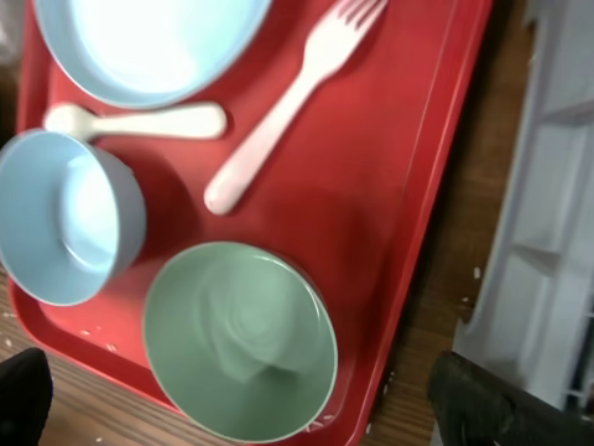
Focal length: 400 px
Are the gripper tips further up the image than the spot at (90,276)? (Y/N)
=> N
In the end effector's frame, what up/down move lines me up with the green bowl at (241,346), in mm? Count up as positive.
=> -118
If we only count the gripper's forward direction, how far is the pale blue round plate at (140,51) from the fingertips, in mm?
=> 225
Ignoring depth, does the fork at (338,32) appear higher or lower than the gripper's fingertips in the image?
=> higher
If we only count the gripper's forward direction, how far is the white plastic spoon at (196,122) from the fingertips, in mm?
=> 190
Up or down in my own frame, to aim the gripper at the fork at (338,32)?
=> up
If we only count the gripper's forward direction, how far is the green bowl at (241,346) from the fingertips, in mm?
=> 141
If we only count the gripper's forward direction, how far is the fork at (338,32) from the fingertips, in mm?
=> 168
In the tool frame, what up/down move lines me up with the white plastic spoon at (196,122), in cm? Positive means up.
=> 2.2
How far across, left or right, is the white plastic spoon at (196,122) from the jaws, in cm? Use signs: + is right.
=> -3.0
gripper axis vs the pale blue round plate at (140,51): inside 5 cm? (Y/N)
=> N
